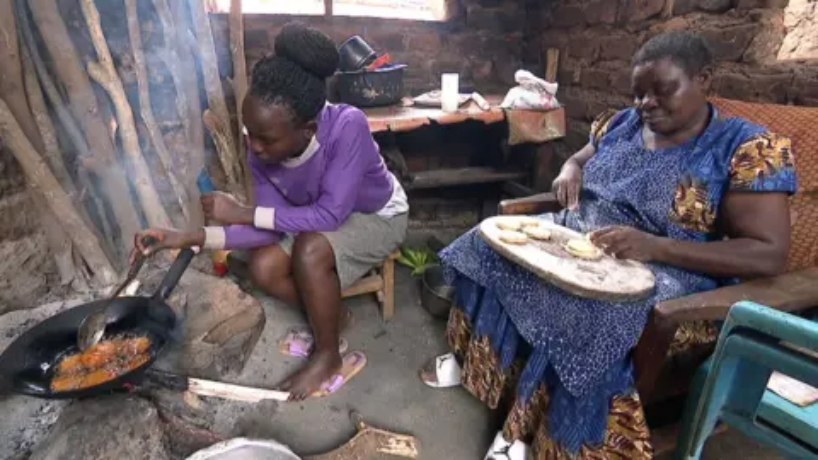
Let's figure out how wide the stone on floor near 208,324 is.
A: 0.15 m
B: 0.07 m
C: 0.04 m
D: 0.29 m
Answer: D
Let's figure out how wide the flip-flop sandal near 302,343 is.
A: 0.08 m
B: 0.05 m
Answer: A
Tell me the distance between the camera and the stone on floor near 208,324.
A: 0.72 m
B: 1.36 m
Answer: B
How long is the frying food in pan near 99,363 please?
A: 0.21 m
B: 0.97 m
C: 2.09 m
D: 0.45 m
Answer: A
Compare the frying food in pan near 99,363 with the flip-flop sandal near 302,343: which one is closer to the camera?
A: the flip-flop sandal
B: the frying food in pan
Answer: B
